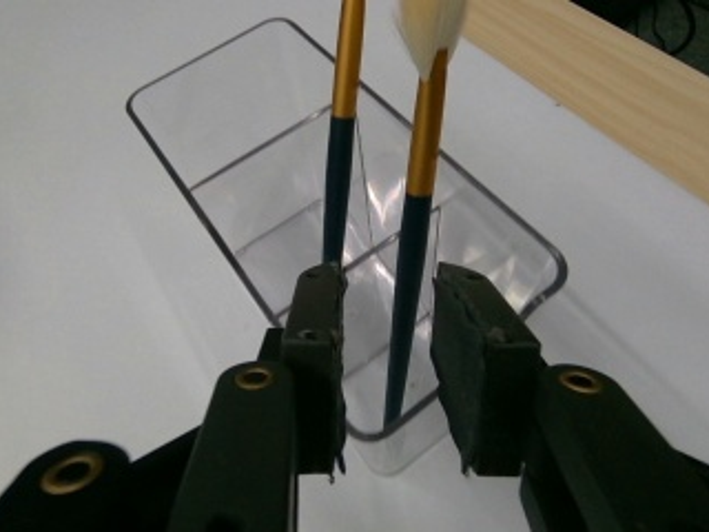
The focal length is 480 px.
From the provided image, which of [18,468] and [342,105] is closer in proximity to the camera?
[342,105]

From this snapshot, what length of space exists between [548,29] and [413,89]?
0.124 meters

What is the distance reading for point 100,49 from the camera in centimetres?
33.3

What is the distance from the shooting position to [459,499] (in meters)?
0.176

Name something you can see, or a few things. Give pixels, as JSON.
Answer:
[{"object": "white-tipped brush", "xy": [415, 242]}]

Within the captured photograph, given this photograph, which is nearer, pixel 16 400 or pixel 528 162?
pixel 16 400

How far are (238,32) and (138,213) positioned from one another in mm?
152

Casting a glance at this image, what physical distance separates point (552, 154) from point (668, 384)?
123 millimetres

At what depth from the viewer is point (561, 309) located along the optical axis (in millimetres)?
208

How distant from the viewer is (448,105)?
0.910 feet

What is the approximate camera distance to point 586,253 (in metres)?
0.220

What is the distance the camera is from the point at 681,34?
1407 millimetres

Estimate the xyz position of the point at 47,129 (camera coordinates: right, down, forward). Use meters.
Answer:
(-0.196, -0.087, 0.299)

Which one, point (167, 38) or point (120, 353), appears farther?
point (167, 38)

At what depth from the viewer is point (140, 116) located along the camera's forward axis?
150 millimetres

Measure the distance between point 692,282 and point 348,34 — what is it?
179 millimetres

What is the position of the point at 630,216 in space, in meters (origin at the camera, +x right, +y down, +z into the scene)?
(0.129, -0.023, 0.228)

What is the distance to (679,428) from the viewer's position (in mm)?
182
